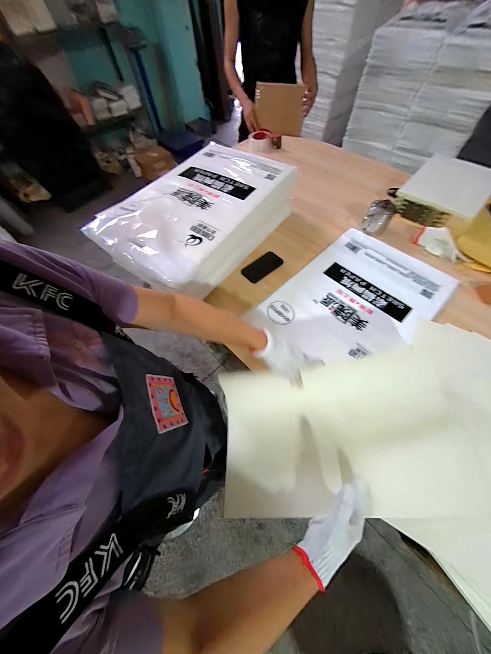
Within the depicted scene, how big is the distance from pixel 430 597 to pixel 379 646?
28.7 cm

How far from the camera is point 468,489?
0.40 metres

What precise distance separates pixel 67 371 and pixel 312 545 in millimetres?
443

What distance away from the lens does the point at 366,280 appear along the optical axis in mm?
695

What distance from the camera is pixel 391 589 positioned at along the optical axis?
904 millimetres

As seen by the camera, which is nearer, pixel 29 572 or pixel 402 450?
pixel 29 572

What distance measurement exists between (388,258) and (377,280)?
115 millimetres

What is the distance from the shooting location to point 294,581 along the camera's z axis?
30.5 centimetres

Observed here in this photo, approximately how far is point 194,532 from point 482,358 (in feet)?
4.41

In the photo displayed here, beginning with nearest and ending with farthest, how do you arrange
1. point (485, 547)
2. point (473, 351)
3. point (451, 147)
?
point (485, 547) → point (473, 351) → point (451, 147)

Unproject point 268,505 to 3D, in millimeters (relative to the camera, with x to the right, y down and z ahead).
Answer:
(46, 348, 405)

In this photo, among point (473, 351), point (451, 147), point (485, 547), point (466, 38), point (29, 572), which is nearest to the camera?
point (29, 572)

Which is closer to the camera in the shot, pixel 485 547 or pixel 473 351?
pixel 485 547

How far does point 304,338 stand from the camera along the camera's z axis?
617 millimetres

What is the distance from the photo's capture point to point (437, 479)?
1.327 feet

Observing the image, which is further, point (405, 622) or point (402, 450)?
point (405, 622)

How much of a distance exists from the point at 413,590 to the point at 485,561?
95.0 centimetres

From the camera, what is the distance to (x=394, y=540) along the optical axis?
96.8 centimetres

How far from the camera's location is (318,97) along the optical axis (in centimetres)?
171.8

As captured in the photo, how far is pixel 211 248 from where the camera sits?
1.852 feet

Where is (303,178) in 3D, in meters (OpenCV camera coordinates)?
(0.269, -0.691, 0.963)

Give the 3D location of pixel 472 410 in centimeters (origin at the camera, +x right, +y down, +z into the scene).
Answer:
(51.1, 18.9, 46.6)

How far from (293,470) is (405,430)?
0.26 m
